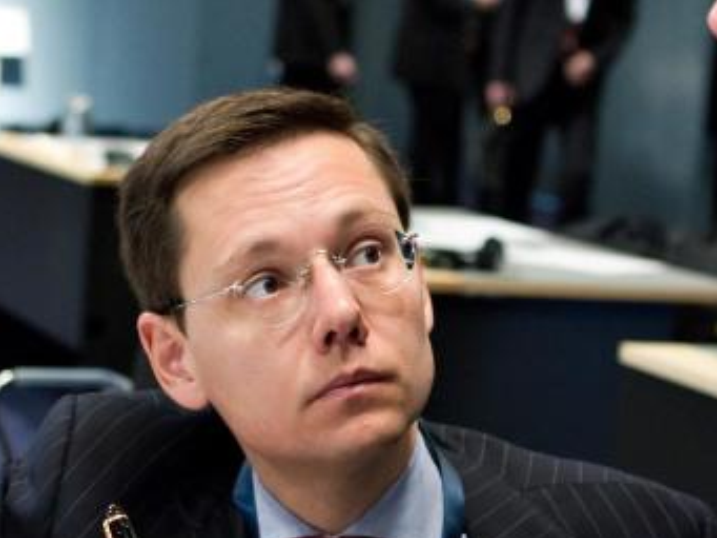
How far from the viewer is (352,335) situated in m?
1.80

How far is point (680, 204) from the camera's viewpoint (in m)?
10.4

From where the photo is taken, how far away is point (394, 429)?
178 cm

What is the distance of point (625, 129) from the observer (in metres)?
10.8

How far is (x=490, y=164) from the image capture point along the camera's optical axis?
11.0 metres

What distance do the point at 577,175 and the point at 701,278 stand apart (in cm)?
523

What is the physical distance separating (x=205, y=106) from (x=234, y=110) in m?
0.05

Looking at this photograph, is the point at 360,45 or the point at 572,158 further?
the point at 360,45

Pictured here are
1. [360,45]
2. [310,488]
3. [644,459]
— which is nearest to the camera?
[310,488]

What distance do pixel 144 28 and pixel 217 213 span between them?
13487 mm

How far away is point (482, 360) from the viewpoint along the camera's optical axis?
4.86 metres

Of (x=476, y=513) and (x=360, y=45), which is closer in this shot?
(x=476, y=513)

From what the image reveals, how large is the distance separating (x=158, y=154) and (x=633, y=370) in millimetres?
2060

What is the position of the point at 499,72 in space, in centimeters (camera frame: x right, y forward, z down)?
(69, 1040, -96)

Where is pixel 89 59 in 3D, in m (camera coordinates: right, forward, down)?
(-1.93, 15.07, -1.49)

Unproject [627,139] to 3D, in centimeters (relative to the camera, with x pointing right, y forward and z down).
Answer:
(138, 1085, -66)

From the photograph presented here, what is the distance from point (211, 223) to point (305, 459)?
0.24 meters

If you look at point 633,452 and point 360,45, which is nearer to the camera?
point 633,452

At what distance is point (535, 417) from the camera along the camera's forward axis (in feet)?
16.3

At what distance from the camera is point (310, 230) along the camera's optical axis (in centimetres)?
185

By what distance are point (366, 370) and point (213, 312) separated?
0.15 m

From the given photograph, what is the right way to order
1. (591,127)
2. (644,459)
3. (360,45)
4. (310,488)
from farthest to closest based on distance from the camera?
(360,45)
(591,127)
(644,459)
(310,488)

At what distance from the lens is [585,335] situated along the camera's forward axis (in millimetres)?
4938
